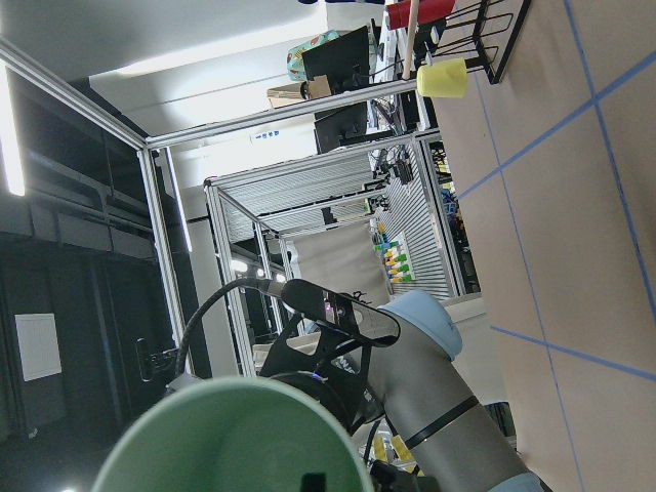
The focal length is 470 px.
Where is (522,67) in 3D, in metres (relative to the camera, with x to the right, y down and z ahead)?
(0.347, -0.317, 0.844)

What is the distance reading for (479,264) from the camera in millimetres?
1400

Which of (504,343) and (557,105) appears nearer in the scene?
(557,105)

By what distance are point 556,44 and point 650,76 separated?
0.691 ft

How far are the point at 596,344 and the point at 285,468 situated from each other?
2.458 feet

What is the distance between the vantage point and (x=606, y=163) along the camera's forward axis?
0.667m

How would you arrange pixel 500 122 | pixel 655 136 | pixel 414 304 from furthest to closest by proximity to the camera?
pixel 500 122, pixel 655 136, pixel 414 304

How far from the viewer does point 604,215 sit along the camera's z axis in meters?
0.702

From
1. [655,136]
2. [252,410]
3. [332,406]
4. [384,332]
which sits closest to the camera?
[252,410]

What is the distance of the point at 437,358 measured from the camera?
0.451 m

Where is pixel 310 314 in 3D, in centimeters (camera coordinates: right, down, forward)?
(-1.4, 5.3, 35.7)

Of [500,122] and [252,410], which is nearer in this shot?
[252,410]

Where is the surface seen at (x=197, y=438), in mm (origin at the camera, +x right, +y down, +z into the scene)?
(-62, 92, 224)

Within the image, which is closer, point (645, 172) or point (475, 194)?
point (645, 172)

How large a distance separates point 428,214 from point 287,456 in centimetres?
198.5

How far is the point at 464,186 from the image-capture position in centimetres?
135.6

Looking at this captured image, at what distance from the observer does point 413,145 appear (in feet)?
7.080

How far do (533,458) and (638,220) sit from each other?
3.118 feet

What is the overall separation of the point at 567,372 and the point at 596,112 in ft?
1.809

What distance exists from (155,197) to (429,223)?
48.04 inches

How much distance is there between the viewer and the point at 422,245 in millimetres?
2518

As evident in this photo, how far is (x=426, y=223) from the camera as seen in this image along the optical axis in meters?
2.265

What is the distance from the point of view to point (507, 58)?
89.2cm
